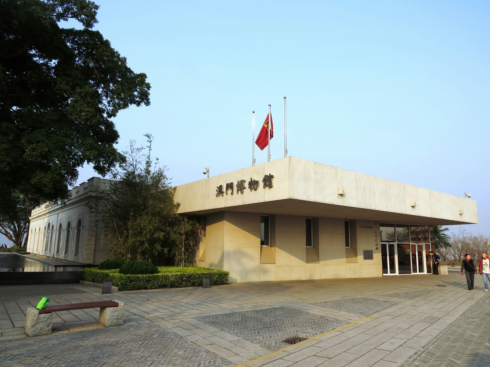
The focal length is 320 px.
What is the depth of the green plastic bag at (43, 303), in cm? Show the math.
Endpoints: (47, 297), (38, 310)
Physical size ≈ 29.7 cm
Size in the image = √((47 - 38)² + (310 - 297)²) = 16 px
Depth = focal length · physical size / size in the image = 320 · 29.7 / 16 = 594.0 cm
